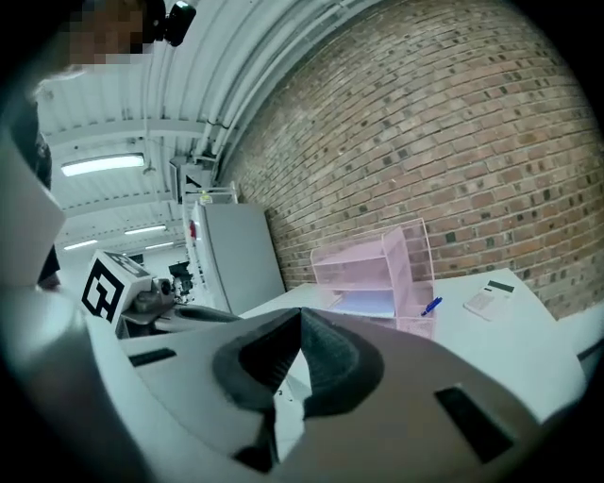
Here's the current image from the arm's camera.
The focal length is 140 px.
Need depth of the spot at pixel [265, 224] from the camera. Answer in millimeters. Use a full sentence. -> The distance between the lens and the spot at pixel [265, 224] is 1200 mm.
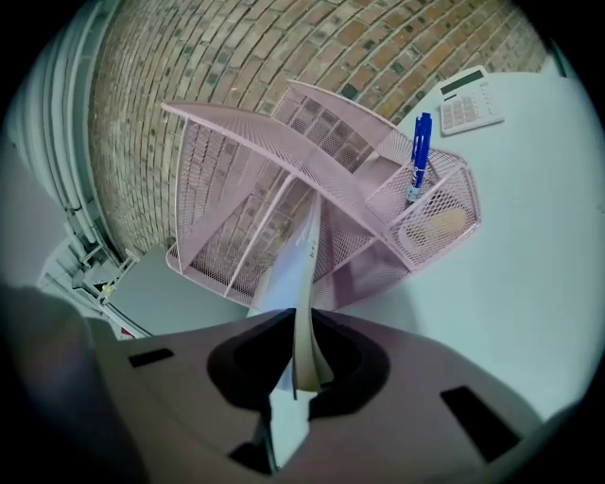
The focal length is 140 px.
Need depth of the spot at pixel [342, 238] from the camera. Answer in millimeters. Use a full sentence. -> The distance between the lens and the spot at pixel [342, 238] is 136 mm.
